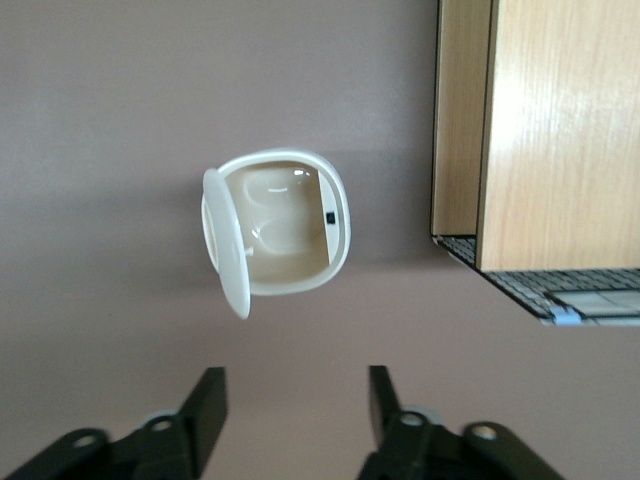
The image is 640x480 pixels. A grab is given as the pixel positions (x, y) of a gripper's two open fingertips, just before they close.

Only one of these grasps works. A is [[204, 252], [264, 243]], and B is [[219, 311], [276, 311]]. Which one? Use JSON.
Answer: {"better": "A", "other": "slips"}

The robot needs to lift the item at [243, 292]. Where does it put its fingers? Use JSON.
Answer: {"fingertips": [[188, 249], [272, 218]]}

